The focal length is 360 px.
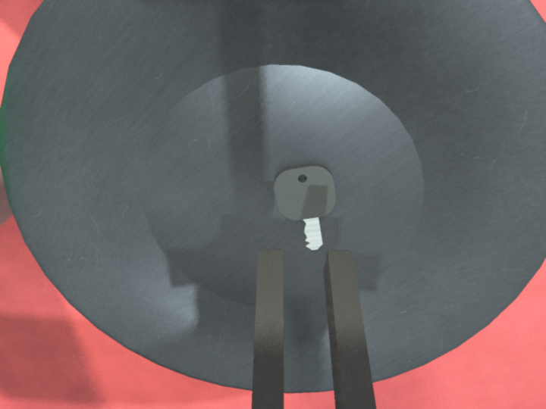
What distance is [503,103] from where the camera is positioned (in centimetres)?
13.1

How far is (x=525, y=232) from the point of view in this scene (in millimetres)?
155

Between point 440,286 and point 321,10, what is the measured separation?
0.142 meters

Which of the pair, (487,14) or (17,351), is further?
(17,351)

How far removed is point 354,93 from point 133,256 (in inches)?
5.31

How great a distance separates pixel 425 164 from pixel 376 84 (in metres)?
0.043

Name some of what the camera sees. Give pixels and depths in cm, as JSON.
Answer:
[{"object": "plate", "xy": [246, 98], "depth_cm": 14.7}, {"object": "key", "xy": [306, 198], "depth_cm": 16.7}]

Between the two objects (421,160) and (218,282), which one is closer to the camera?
(421,160)

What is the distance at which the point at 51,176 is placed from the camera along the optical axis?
155 mm

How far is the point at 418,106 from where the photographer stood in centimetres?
14.3

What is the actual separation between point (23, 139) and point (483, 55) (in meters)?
0.174

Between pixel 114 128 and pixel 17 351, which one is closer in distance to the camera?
pixel 114 128

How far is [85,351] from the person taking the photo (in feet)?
0.801

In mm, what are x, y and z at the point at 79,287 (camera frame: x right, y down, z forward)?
(-99, 42, 183)

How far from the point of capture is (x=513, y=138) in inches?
5.41

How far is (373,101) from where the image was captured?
0.146m

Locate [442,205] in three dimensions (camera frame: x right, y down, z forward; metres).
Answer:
(0.078, 0.001, 0.166)

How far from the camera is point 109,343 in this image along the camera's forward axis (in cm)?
23.9
